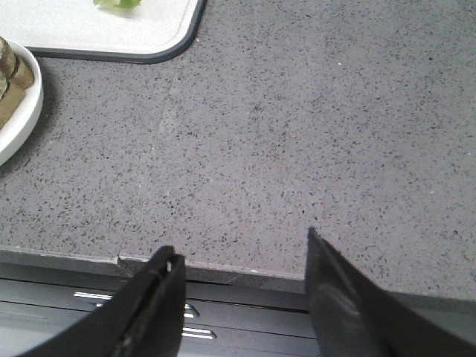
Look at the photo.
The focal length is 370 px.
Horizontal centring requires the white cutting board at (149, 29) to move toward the right.
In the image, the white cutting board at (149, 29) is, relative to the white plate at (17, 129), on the right.
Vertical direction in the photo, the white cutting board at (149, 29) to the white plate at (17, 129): down.
